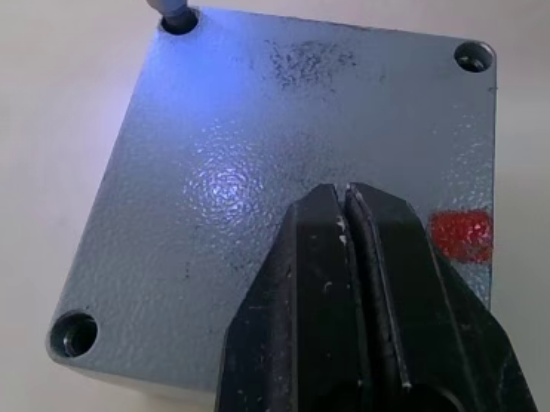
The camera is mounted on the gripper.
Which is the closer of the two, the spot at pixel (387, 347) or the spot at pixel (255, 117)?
The spot at pixel (387, 347)

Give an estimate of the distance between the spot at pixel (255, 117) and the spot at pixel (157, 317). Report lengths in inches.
1.6 inches

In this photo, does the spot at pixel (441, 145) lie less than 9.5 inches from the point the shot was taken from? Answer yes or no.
Yes

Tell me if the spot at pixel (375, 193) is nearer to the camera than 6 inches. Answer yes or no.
Yes

